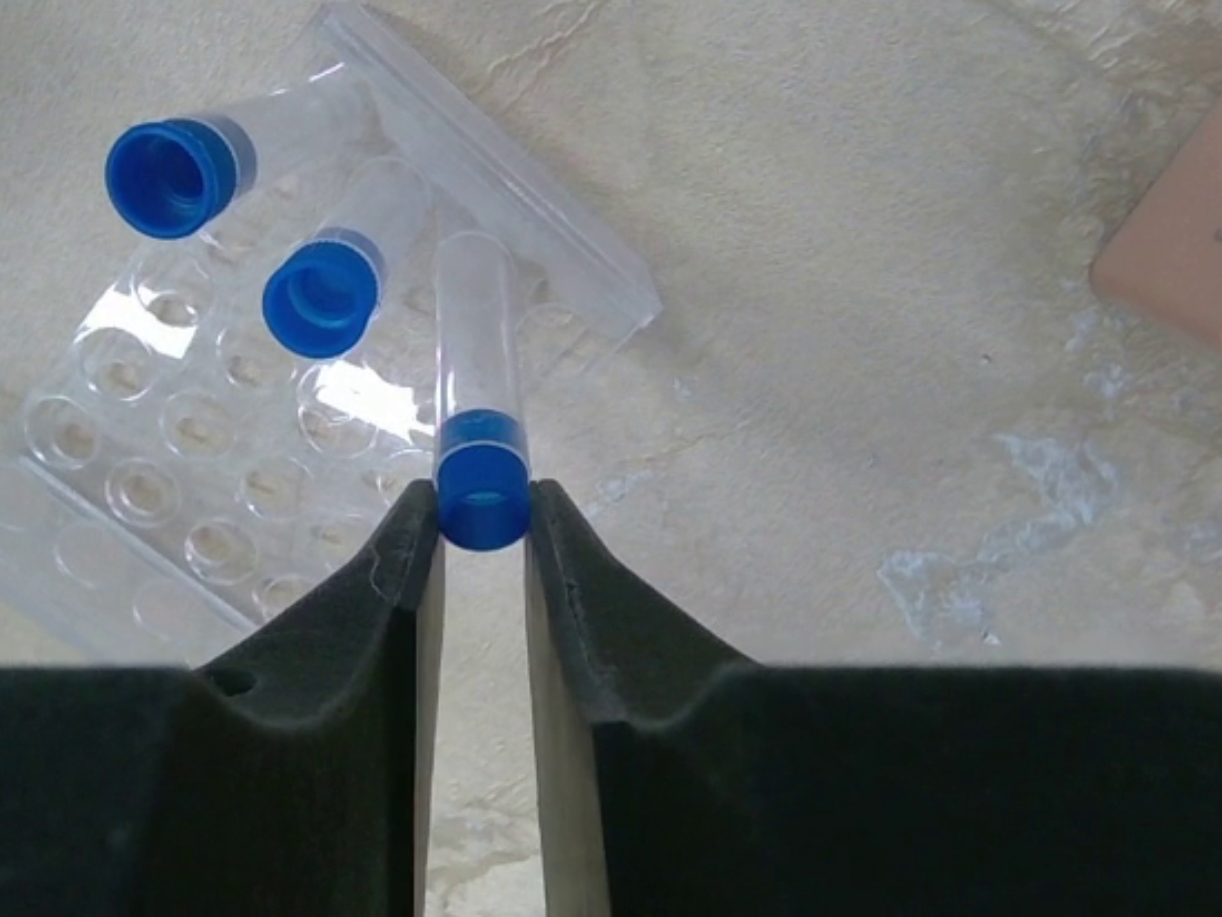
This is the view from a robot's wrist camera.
Prompt: If you swept your gaze across the photo from one side edge to the other, which edge, right or left, should you start from to reach the blue-capped tube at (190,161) as late as possible? Return JSON.
Response: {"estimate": "right"}

Prompt: After a top-bottom mirror of this image, would the blue-capped tube sit in the right or left half? Return JSON.
Response: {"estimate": "left"}

